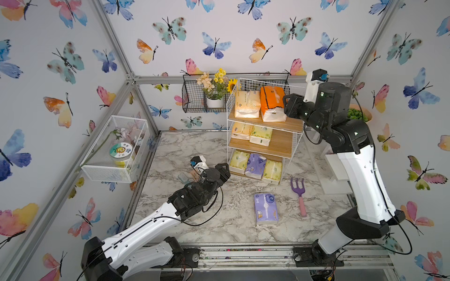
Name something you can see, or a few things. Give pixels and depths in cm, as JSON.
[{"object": "yellow green tissue pack", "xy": [258, 135], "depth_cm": 80.0}, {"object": "round green lidded jar", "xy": [120, 153], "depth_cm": 65.9}, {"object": "yellow tissue pack", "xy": [273, 170], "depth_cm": 96.6}, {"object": "white pot with flowers", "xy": [217, 85], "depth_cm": 86.7}, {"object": "purple tissue pack bottom", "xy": [255, 167], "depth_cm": 98.1}, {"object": "purple pink garden fork", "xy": [300, 190], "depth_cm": 95.6}]
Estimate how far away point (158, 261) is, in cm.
58.7
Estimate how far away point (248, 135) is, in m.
0.82
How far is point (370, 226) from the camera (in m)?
0.41
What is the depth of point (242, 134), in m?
0.83
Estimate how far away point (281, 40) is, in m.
0.83
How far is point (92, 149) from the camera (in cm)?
63.1
